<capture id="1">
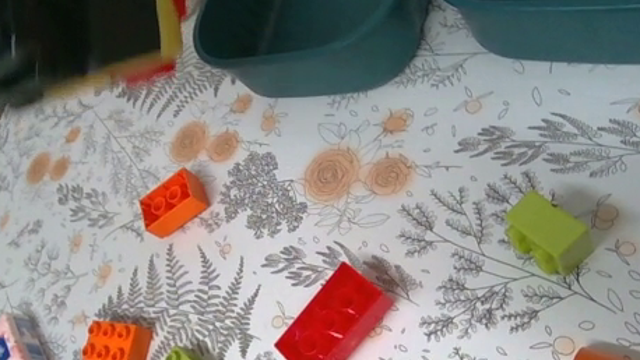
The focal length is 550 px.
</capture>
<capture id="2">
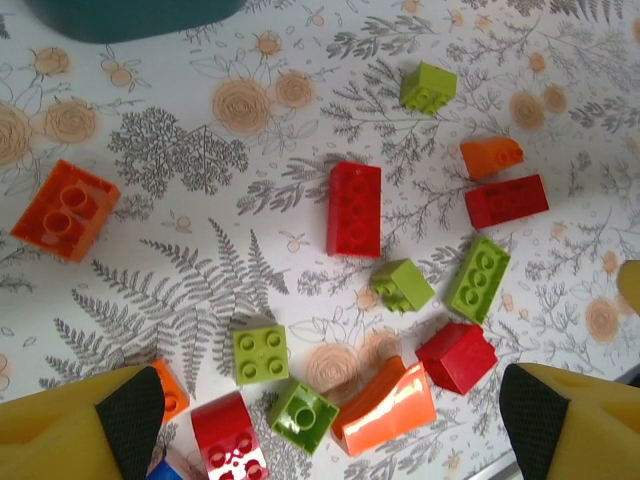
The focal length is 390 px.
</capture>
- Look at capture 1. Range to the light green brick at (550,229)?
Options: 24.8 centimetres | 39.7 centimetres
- 24.8 centimetres
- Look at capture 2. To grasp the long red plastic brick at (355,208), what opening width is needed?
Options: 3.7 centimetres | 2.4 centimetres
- 3.7 centimetres
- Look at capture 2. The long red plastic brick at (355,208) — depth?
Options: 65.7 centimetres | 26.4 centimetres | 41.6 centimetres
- 26.4 centimetres
